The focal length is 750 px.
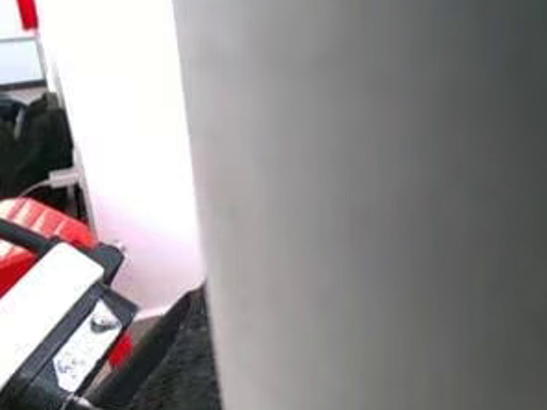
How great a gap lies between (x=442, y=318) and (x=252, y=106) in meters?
0.021

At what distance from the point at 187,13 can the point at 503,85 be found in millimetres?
25

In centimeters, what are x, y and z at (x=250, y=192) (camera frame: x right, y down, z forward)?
(-0.2, -0.1, 5.9)

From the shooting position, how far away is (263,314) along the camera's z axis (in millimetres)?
62

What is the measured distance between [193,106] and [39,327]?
13.5cm

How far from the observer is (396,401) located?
5.8cm

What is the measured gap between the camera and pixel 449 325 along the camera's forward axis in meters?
0.054

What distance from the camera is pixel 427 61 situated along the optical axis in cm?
5.0

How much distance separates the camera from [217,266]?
0.215 feet

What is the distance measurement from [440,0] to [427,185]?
0.013 metres

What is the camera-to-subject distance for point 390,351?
2.23 inches

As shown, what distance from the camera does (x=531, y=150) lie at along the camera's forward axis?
5.0cm

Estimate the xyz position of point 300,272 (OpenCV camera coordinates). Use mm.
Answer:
(2, 5, 58)

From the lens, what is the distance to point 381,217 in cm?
5.4

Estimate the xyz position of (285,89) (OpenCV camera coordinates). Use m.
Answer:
(0.001, -0.008, 0.055)

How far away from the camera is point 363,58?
0.170 feet

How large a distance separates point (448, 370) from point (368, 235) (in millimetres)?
12
